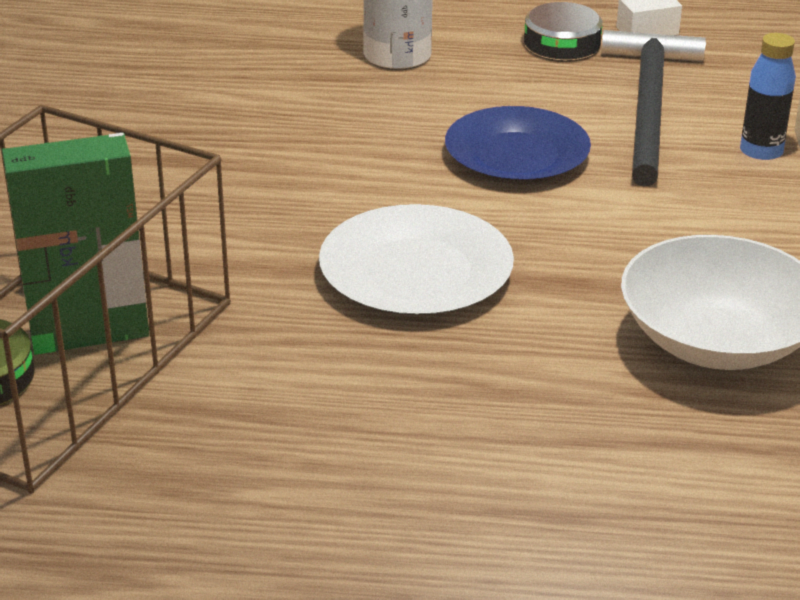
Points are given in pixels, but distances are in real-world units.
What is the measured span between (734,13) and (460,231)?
1.913 feet

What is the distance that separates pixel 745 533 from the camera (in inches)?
45.80

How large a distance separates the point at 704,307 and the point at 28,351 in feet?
1.854

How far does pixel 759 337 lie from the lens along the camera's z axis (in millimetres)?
1349

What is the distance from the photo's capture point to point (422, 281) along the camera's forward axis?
141.2 centimetres

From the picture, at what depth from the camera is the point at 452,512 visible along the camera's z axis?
1.179 m

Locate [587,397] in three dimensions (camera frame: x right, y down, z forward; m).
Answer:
(0.150, 0.078, 1.289)

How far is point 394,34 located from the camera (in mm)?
1714

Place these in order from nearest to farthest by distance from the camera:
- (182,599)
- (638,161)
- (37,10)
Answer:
(182,599), (638,161), (37,10)

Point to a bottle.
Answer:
[769,99]

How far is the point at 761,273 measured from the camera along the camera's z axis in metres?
1.382

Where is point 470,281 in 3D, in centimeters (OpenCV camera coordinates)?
(6.1, -1.6, 140.9)

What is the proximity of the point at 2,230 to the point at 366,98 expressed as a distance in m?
0.417

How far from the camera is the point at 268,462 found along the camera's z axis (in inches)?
48.13

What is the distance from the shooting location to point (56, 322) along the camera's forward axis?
1.161 meters

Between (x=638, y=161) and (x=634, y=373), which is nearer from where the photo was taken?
(x=634, y=373)

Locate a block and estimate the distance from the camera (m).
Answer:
(649,16), 1.790 m

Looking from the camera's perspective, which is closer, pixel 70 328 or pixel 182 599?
pixel 182 599

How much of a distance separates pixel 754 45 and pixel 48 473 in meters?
0.976
